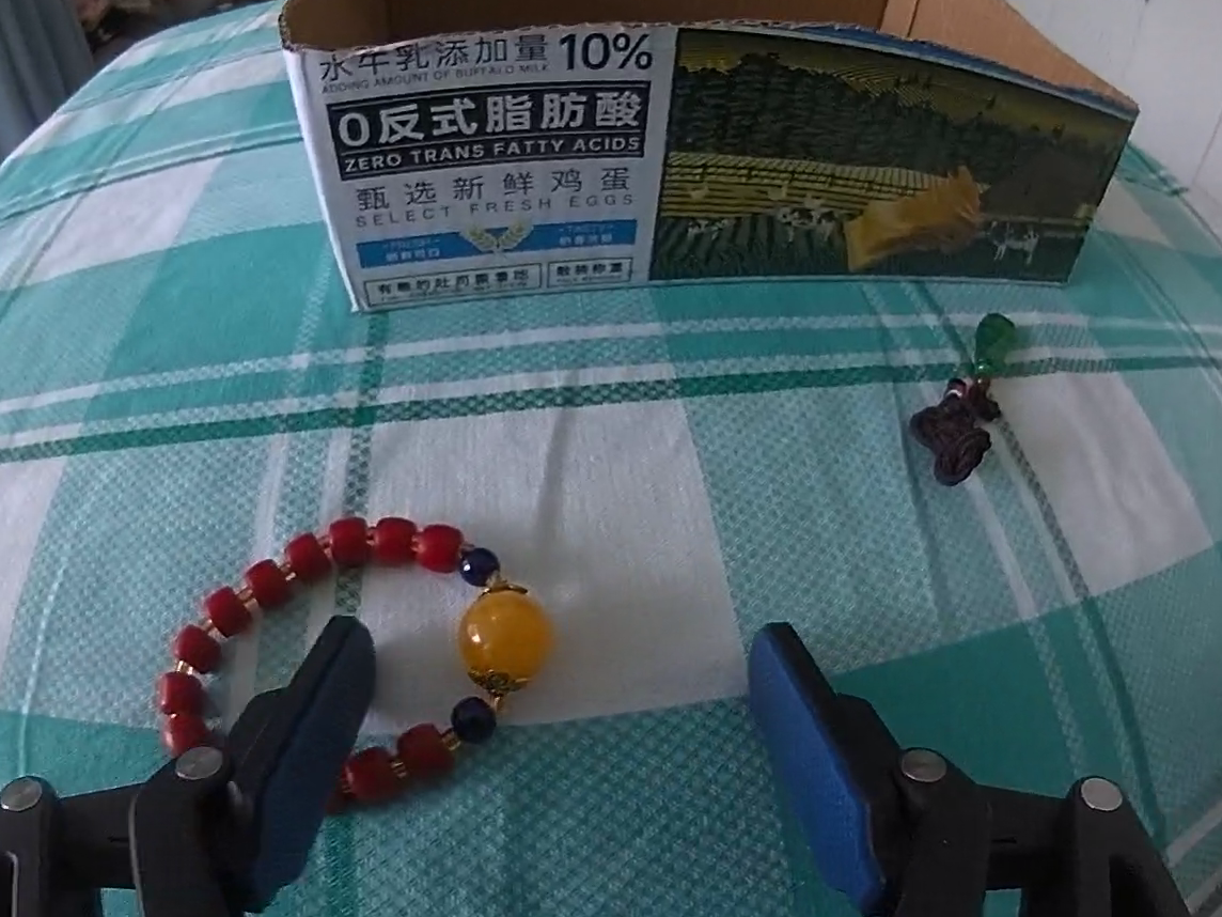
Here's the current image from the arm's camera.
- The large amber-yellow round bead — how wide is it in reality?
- 17 millimetres
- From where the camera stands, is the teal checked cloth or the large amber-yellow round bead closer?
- the large amber-yellow round bead
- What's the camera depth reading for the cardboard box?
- 137 millimetres
